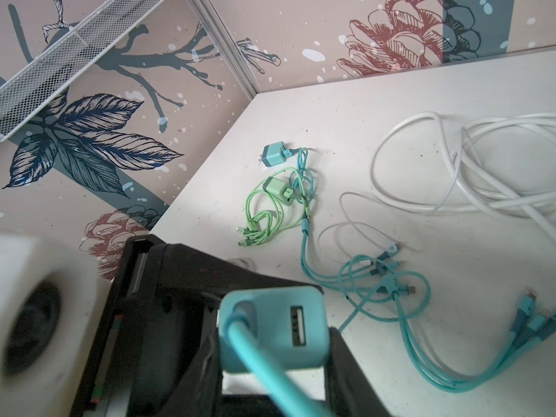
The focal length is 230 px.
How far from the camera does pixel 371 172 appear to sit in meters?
0.361

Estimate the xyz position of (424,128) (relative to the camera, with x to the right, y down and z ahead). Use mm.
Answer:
(222, -114, 358)

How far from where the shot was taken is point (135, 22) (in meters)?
0.504

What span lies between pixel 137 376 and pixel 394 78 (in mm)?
550

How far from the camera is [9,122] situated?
0.428m

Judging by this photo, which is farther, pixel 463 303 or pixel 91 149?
pixel 91 149

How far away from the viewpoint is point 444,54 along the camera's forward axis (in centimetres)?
43.2

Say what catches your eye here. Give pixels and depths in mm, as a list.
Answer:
- charger block [272,325]: 84 mm

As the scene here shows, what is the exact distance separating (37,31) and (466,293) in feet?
2.692

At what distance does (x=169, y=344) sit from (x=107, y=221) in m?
0.646

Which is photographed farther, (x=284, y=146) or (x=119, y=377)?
(x=284, y=146)

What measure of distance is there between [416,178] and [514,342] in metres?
0.189

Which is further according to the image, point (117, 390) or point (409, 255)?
point (409, 255)

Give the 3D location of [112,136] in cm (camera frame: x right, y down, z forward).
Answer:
(-42.1, -17.1, 58.2)

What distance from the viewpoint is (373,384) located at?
229 mm

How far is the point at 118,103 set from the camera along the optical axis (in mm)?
577

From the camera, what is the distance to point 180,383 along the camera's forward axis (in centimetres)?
6.6

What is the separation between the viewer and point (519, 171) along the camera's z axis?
263 mm
